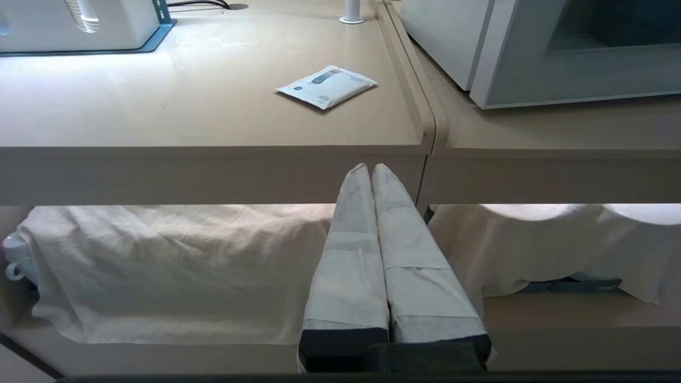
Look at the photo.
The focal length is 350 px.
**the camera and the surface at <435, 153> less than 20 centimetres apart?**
no

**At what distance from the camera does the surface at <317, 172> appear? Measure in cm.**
Its depth is about 44.1 centimetres.

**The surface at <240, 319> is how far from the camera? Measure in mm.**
Depth: 763 millimetres.

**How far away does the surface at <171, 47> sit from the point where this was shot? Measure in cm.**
Approximately 64.3 centimetres.

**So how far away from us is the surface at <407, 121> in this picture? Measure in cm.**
Roughly 45.5 centimetres from the viewpoint.

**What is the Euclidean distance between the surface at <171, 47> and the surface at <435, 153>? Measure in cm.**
53.2 centimetres

